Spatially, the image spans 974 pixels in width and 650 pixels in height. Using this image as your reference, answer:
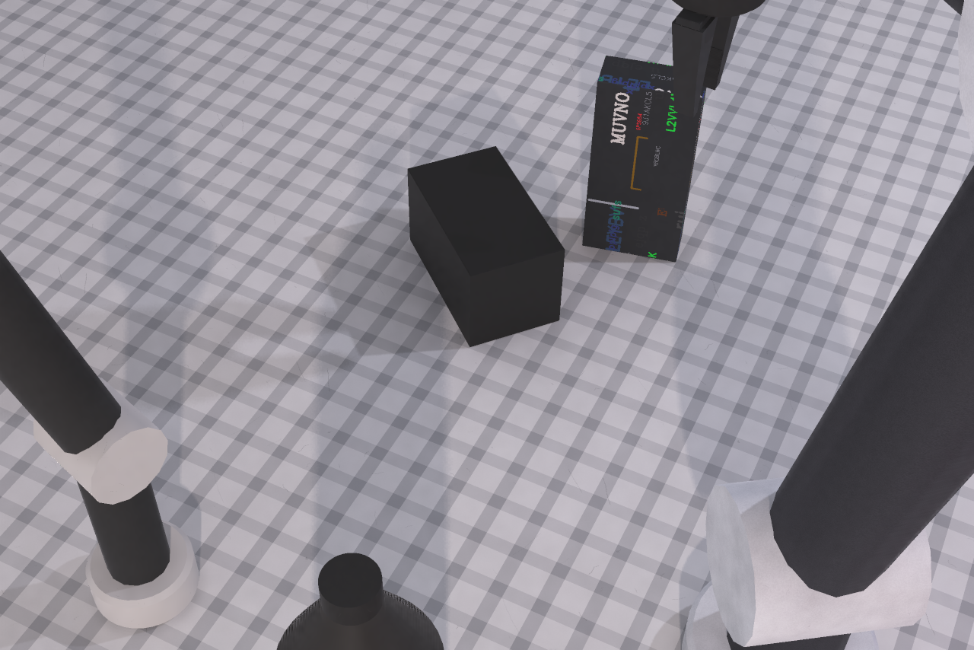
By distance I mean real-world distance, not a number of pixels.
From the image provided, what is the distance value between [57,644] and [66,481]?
0.14 meters

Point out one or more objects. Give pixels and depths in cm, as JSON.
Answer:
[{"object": "box", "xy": [639, 161], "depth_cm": 114.3}]

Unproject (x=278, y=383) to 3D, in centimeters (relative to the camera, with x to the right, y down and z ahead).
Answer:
(-17.5, 4.9, 110.9)

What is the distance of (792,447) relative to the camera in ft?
3.51

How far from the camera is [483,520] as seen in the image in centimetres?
101.6

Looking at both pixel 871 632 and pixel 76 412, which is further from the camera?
pixel 871 632

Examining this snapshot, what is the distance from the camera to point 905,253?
1.23m

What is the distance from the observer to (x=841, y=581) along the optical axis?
762mm

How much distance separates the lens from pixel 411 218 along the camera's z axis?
3.955ft

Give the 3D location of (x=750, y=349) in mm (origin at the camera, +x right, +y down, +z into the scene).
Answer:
(229, 21, 1143)

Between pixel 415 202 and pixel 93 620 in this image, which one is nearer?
pixel 93 620

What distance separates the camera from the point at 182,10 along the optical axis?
4.882 ft

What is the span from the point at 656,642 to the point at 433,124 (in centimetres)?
62.0

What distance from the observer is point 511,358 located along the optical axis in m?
1.13

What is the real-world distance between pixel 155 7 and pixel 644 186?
65.5cm

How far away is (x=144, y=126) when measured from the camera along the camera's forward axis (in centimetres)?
134.3

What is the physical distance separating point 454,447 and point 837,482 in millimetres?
435

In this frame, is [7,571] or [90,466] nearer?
[90,466]
